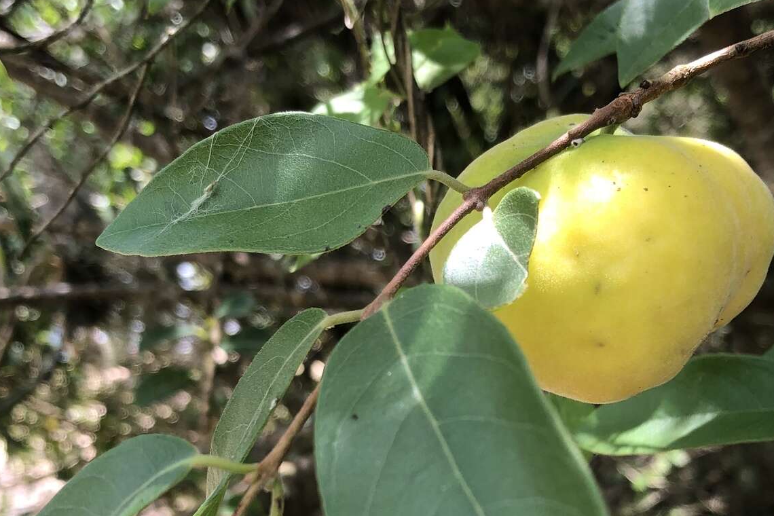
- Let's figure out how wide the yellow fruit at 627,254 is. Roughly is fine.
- 2 in
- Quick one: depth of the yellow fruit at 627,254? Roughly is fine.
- 9 in
